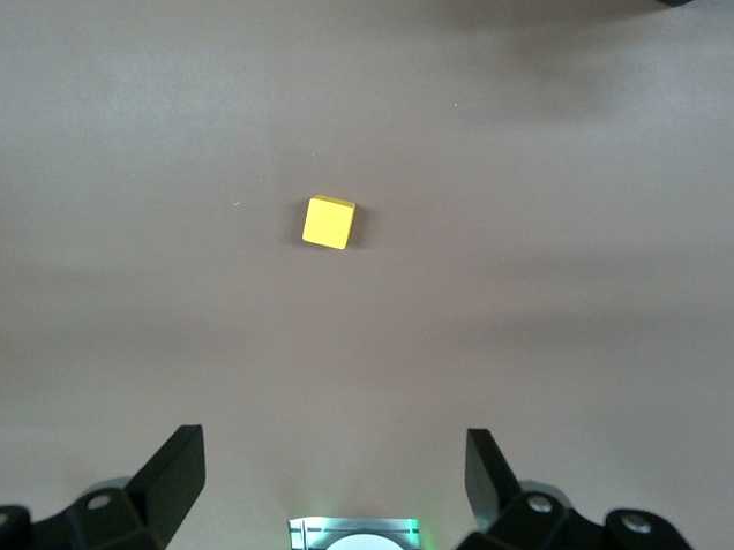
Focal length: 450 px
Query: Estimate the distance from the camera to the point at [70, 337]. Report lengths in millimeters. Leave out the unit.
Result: 608
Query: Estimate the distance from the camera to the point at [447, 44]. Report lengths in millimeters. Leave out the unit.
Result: 495
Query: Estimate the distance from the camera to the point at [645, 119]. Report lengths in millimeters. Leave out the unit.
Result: 509
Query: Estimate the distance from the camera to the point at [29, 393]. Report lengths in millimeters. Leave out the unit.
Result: 633
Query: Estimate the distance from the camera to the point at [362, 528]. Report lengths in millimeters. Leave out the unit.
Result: 667
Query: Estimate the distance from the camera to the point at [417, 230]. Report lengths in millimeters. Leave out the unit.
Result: 553
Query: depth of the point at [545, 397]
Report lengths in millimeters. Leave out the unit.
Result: 608
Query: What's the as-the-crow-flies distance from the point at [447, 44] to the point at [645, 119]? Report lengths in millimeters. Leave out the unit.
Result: 245
